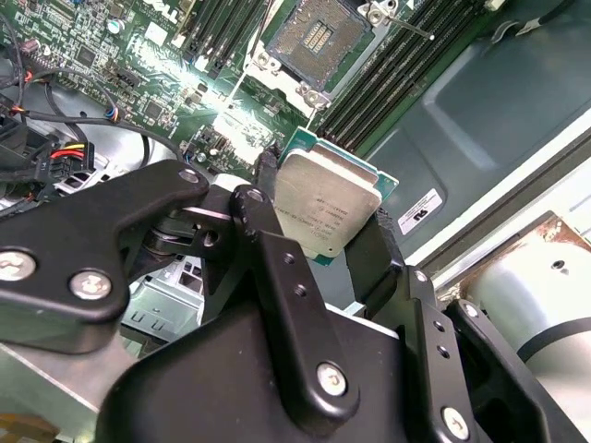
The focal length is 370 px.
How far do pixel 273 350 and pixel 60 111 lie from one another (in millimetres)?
303

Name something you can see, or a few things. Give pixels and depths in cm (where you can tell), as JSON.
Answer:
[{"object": "cpu", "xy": [325, 202], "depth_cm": 14.5}, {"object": "thin lever", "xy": [406, 26]}]

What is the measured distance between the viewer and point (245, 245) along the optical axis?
94 mm

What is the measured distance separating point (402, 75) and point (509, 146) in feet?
0.388

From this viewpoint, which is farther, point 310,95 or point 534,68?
point 310,95

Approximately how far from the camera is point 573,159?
152 mm

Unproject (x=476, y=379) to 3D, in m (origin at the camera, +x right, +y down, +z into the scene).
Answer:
(0.051, 0.044, 0.100)

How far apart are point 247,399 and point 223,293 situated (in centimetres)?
4.1

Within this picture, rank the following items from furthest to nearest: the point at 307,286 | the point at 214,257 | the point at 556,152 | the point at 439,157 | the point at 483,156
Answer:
the point at 439,157, the point at 483,156, the point at 556,152, the point at 214,257, the point at 307,286

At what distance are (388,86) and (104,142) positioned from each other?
0.816 feet

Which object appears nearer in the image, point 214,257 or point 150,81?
point 214,257

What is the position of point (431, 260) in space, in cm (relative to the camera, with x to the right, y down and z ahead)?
(7.0, 2.1, 18.5)

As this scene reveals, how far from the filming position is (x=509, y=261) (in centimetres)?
39.0

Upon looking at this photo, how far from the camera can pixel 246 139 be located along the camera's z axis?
0.309 metres

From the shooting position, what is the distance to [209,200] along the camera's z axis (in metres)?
0.110

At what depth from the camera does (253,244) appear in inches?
3.57

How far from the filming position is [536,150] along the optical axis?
0.168m

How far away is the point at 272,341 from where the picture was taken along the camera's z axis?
2.79 inches
